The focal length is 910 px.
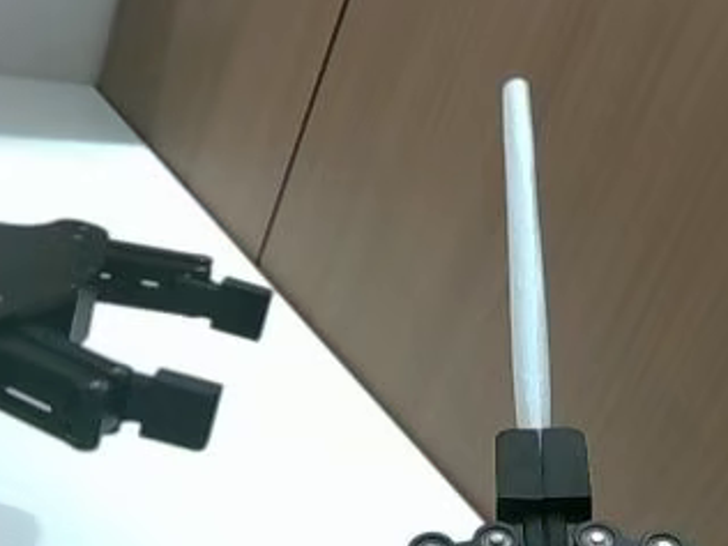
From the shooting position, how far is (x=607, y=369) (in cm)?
49.1

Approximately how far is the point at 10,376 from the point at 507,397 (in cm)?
32.6

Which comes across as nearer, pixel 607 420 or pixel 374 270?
pixel 607 420

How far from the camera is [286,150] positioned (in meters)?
0.75

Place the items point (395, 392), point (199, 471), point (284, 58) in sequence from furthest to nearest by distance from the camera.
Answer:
point (284, 58)
point (395, 392)
point (199, 471)

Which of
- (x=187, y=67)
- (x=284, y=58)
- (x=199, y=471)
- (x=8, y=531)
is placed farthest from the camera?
(x=187, y=67)

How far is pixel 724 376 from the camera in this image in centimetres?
43.3

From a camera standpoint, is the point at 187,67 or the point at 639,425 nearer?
the point at 639,425

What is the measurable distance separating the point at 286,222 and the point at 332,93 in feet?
0.37

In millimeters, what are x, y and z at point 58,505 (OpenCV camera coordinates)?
(-147, 113, 466)

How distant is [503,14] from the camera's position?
554 mm

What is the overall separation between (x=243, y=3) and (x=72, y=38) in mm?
306

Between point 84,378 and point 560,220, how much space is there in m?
0.31

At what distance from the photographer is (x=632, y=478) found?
1.566 feet

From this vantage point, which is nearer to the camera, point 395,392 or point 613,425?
point 613,425

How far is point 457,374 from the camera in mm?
586

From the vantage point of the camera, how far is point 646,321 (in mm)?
470

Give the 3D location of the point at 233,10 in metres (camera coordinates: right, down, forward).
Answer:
(-0.113, -0.232, 0.818)

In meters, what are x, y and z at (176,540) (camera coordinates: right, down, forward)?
(-0.092, 0.133, 0.470)

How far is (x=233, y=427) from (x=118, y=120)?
51.0 centimetres

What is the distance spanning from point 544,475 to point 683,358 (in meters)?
0.33

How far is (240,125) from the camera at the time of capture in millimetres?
807

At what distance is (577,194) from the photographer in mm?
507
